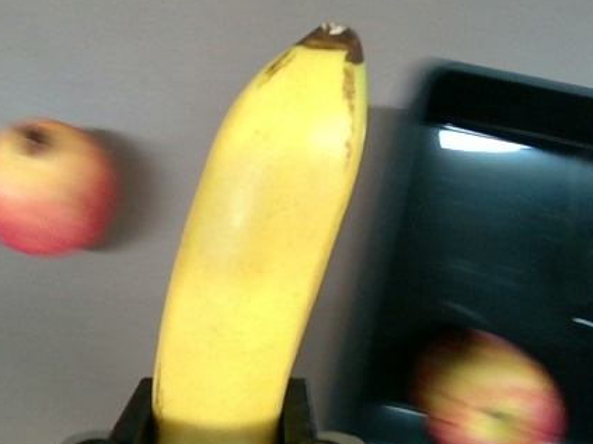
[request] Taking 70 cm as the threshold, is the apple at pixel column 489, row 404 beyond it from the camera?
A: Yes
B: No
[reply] B
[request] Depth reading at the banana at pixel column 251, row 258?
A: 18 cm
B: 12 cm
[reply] B
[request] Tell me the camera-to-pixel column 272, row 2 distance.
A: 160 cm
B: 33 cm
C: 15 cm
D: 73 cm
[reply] B
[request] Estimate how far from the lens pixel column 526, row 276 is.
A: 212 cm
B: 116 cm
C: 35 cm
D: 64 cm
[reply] C
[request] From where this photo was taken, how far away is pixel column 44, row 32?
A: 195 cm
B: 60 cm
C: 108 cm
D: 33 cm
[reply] D
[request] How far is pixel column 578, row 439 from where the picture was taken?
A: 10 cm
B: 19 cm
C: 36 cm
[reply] C
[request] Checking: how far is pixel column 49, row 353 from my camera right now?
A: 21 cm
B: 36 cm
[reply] B
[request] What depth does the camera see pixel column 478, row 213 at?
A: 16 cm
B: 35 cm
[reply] B
